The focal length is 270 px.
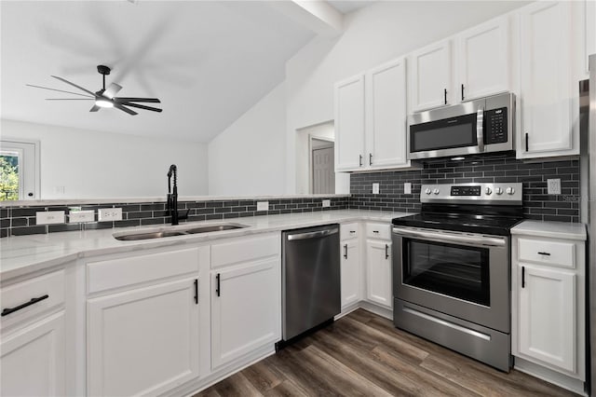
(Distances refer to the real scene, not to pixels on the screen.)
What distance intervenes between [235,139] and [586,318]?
249 inches

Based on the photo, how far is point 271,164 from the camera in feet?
17.6

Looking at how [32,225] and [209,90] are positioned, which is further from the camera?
[209,90]

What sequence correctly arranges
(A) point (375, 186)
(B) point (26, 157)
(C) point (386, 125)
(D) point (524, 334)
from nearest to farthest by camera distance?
(D) point (524, 334) → (C) point (386, 125) → (A) point (375, 186) → (B) point (26, 157)

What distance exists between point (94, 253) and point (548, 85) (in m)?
2.73

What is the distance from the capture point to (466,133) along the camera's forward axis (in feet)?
6.74

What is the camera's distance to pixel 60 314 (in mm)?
1059

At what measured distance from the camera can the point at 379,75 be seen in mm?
2631

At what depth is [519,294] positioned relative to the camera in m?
1.63

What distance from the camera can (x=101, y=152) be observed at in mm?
5910

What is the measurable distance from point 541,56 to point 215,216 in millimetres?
2547

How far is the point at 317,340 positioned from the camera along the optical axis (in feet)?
6.72

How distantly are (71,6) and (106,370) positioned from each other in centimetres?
377

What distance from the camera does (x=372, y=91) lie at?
8.82 feet

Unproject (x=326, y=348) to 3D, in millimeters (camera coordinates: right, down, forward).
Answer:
(206, 1084, 1949)

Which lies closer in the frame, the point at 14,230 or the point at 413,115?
the point at 14,230

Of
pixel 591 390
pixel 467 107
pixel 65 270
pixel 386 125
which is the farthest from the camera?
pixel 386 125

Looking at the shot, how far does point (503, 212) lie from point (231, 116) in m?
5.57

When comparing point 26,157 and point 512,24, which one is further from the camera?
point 26,157

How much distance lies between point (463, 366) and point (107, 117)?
6.72m

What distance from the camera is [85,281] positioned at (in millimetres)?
1141

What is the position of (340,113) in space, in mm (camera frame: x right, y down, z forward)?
(474, -954, 3008)

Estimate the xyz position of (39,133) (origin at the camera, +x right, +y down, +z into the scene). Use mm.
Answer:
(-5008, -1254, 5207)
